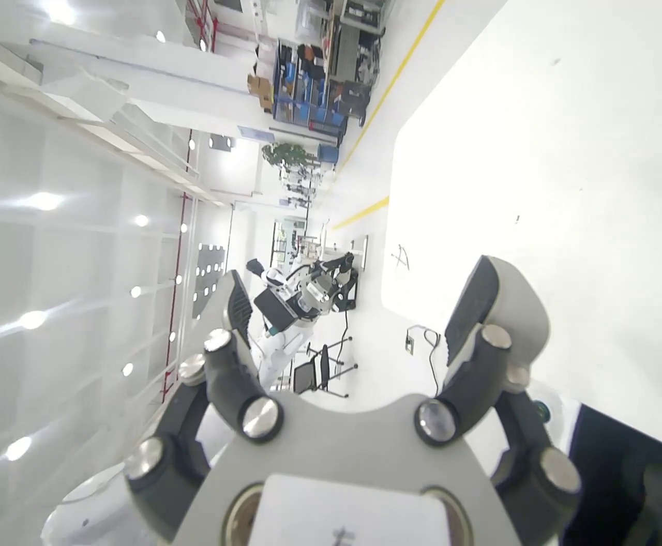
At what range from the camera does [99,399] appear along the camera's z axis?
15.726 ft

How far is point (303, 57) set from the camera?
4.166 meters

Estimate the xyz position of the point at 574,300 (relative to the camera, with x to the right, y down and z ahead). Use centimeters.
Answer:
(24.9, 5.0, 25.7)

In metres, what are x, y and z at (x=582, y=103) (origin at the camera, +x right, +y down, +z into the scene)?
(0.271, -0.178, 0.269)

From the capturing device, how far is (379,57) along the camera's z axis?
3.507 meters

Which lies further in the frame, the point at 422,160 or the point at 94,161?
the point at 94,161

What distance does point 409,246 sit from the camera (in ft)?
2.056

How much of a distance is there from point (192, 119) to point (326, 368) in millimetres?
5979

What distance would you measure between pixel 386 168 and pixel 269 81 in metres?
3.730

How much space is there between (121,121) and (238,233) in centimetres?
364.8

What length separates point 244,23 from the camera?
602.0 cm

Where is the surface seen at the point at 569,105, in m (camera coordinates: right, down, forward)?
(0.269, -0.185, 0.283)

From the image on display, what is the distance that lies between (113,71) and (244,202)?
3.847 m

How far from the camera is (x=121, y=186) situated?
552.7cm

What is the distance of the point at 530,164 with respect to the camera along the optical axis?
12.70 inches

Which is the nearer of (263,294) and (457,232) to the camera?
(263,294)

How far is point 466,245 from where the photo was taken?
42.4 centimetres

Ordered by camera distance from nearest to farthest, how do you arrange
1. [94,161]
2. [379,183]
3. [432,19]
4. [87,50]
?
[432,19]
[379,183]
[87,50]
[94,161]

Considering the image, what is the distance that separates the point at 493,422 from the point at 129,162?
7.954m

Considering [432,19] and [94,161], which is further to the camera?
[94,161]

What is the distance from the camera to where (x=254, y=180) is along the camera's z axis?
25.570 ft

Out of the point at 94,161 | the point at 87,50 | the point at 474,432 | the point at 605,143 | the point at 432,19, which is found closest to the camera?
the point at 605,143

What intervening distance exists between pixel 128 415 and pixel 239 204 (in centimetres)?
603.8
